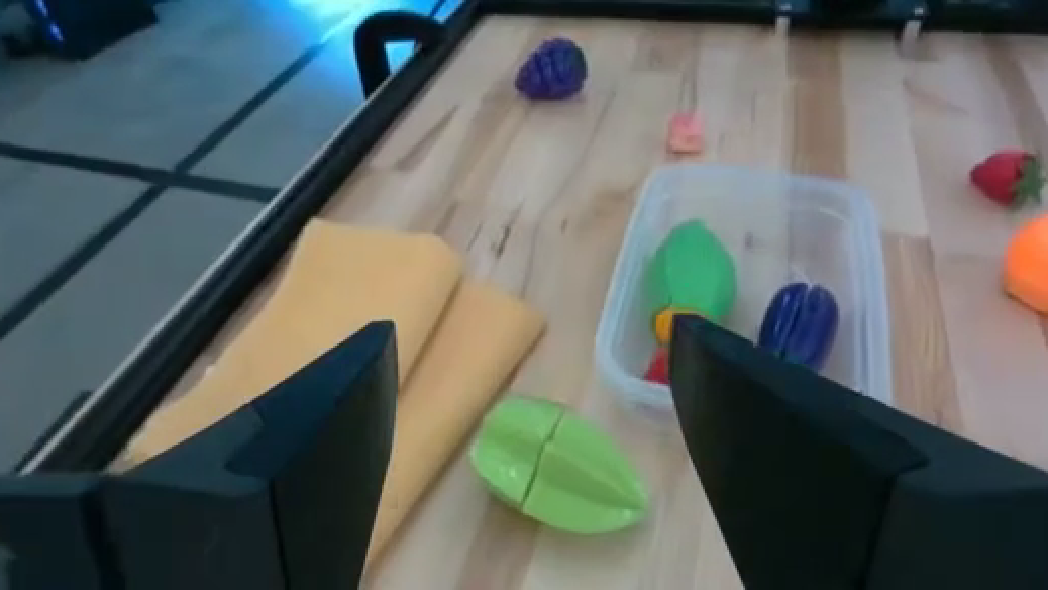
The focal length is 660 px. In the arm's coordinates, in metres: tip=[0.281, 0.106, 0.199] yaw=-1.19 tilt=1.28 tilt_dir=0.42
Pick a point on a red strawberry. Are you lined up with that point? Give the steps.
Red strawberry: at (1008, 176)
Where the gripper would land, going straight down: below the picture
Error right in the picture ≈ 0.304 m
Error up in the picture ≈ 0.266 m
Picture right, in the arm's axes = (cos(yaw), sin(yaw)) = (cos(-1.19), sin(-1.19)) = (0.372, -0.928)
Picture up, in the arm's axes = (-sin(yaw), cos(yaw)) = (0.928, 0.372)
Move = error right × picture right + error up × picture up = 0.304 × (0.372, -0.928) + 0.266 × (0.928, 0.372) = (0.360, -0.183) m
New position = tip + move = (0.281, 0.106) + (0.360, -0.183) = (0.641, -0.077) m
Distance to move = √(0.360² + (-0.183)²) = 0.404 m
Lined up (within 0.02 m)? 0.404 ≥ 0.02, so no
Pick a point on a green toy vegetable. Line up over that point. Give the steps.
Green toy vegetable: at (554, 467)
Where the gripper would land, going straight down: below the picture
Error right in the picture ≈ 0.007 m
Error up in the picture ≈ 0.088 m
Picture right, in the arm's axes = (cos(yaw), sin(yaw)) = (cos(-1.19), sin(-1.19)) = (0.372, -0.928)
Picture up, in the arm's axes = (-sin(yaw), cos(yaw)) = (0.928, 0.372)
Move = error right × picture right + error up × picture up = 0.007 × (0.372, -0.928) + 0.088 × (0.928, 0.372) = (0.084, 0.026) m
New position = tip + move = (0.281, 0.106) + (0.084, 0.026) = (0.365, 0.132) m
Distance to move = √(0.084² + 0.026²) = 0.088 m
Lined up to begin with (within 0.02 m)? 0.088 ≥ 0.02, so no
